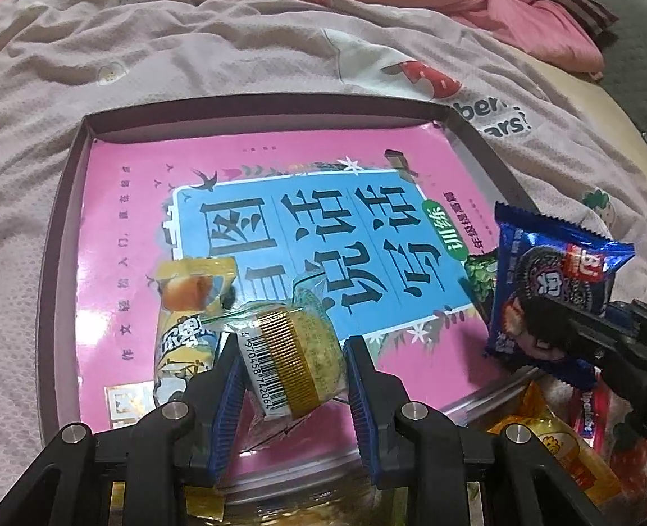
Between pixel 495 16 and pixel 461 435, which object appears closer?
pixel 461 435

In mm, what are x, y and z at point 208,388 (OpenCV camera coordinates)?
(-31, 34, 87)

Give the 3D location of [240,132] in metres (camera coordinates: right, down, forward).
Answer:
(-0.059, -0.093, 0.232)

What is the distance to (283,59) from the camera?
0.976 ft

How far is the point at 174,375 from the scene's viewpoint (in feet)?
0.364

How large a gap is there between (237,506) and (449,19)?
64.2 cm

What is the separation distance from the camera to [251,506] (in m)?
0.096

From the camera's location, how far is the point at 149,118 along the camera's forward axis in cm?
19.8

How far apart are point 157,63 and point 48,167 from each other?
15.3 centimetres

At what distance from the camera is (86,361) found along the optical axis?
0.415 feet

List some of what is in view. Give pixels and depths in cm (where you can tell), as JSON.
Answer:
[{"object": "red stick", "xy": [587, 421]}, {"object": "yellow snack pack", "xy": [188, 309], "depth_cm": 13.1}, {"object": "dark-rimmed tray", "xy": [51, 292], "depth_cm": 11.9}]

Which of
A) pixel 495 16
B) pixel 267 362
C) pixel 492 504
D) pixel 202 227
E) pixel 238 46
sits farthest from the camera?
pixel 495 16

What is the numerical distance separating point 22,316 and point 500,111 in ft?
1.413

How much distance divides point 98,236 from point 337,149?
17.3cm

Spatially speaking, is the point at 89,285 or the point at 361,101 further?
the point at 361,101

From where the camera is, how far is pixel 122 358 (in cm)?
13.4

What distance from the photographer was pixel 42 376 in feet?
0.313

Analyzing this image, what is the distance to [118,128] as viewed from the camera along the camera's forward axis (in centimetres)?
19.2
